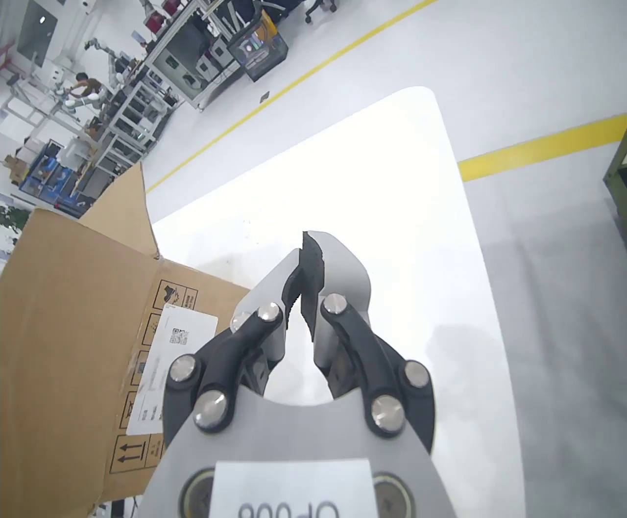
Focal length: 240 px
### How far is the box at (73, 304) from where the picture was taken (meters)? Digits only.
0.198

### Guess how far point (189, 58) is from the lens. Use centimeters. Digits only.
296.5

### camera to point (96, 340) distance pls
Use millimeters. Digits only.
208

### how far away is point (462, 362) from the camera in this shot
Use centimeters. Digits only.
19.8

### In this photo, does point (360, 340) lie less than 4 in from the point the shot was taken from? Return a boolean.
True

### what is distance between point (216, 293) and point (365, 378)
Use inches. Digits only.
11.4

